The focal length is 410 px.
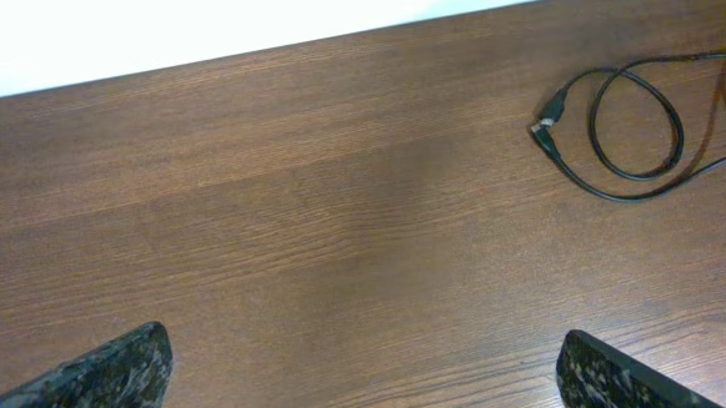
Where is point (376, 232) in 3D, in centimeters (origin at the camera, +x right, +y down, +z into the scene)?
(1.4, 3.0, 41.9)

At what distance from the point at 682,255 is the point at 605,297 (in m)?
0.105

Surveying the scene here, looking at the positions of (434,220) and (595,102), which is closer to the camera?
(434,220)

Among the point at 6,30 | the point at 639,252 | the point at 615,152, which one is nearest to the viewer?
the point at 6,30

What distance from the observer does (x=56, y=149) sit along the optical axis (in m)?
0.427

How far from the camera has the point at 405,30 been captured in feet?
1.581

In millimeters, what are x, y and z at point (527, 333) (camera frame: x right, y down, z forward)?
(165, 130, 399)

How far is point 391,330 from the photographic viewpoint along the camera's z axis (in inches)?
15.56

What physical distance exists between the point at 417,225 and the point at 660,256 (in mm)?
265

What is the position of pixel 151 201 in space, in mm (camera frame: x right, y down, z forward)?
(-215, -3, 417)

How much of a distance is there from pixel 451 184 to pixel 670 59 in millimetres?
330

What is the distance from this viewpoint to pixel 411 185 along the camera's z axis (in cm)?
43.4

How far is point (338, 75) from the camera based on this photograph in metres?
0.463

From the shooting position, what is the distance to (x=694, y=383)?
393 mm

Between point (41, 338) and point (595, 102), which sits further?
point (595, 102)

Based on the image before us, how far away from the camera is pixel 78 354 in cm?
37.8

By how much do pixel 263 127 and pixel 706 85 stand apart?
0.534 metres

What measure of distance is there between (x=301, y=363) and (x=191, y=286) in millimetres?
131

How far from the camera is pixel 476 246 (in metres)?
0.420

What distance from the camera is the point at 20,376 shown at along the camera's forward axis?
0.372 meters

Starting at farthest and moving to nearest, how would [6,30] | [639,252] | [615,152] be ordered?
[615,152] → [639,252] → [6,30]

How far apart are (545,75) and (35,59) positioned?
54.1cm

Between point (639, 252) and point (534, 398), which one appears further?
point (639, 252)
